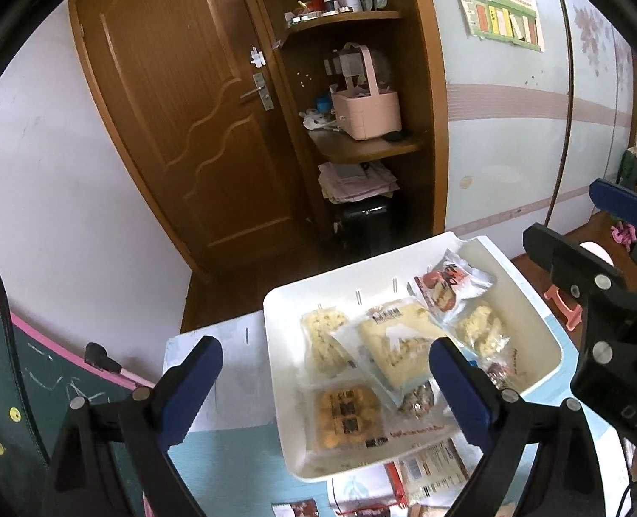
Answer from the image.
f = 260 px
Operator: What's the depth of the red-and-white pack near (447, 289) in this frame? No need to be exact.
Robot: Judging by eye, the red-and-white pack near (447, 289) is 32 cm from the camera.
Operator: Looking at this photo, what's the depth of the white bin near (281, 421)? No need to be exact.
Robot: The distance between the camera and the white bin near (281, 421) comes out to 22 cm.
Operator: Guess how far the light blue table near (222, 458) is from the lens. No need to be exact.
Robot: The z-distance from the camera to the light blue table near (222, 458) is 26 cm.
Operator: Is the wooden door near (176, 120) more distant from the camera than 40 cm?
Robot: yes
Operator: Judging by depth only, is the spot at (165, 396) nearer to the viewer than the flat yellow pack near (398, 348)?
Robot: yes
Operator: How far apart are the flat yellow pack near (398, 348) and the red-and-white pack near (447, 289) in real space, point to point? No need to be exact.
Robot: The 3D distance between the flat yellow pack near (398, 348) and the red-and-white pack near (447, 289) comes to 13 cm.
